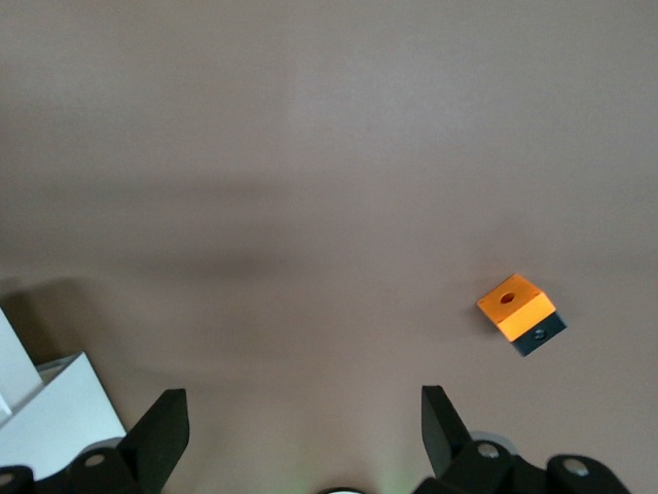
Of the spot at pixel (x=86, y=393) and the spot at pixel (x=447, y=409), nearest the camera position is the spot at pixel (x=447, y=409).
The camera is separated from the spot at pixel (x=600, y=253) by 569 mm.
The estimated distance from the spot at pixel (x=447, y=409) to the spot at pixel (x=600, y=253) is 567 mm.
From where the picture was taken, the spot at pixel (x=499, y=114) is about 514 mm away.
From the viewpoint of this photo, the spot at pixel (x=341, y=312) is 584 mm away.
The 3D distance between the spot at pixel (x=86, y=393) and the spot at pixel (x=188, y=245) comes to 261 mm.
